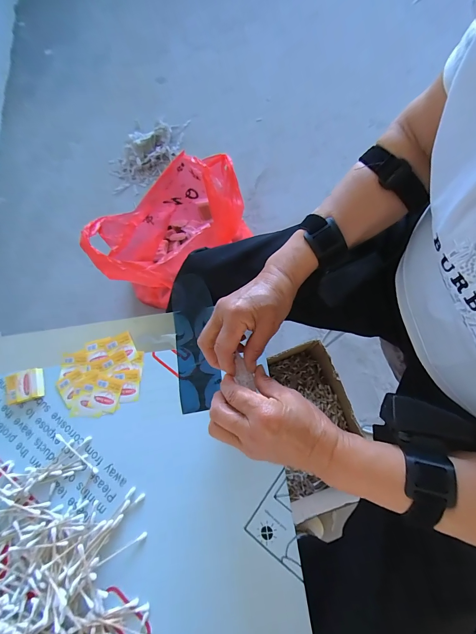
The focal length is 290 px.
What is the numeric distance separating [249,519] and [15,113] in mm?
1736

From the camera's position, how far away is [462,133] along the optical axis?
0.625 ft

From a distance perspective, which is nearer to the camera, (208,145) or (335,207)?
(335,207)

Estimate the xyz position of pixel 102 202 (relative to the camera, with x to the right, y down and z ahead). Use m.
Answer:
(-0.518, -0.439, 1.105)

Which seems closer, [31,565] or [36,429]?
[31,565]

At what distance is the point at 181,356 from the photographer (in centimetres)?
41.5

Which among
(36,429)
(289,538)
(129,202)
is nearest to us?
(289,538)

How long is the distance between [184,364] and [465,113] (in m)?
0.373

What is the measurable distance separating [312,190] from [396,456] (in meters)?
1.035

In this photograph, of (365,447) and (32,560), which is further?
(32,560)

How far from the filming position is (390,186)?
295mm

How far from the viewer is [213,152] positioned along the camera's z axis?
3.737ft

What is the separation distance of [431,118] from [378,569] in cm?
49.7

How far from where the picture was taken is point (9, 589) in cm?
32.9

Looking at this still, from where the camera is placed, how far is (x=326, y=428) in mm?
270

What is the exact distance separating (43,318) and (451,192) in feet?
3.715

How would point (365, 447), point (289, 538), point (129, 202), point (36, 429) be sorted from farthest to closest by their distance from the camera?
point (129, 202)
point (36, 429)
point (289, 538)
point (365, 447)

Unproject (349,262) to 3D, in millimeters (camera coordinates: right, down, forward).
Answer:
(122, -59, 315)

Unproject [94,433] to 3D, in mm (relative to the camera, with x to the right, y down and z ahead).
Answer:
(-191, 156, 386)

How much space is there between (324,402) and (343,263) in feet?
1.680

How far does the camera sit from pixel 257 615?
320mm

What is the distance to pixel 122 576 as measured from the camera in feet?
1.087

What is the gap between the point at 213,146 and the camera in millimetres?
1142
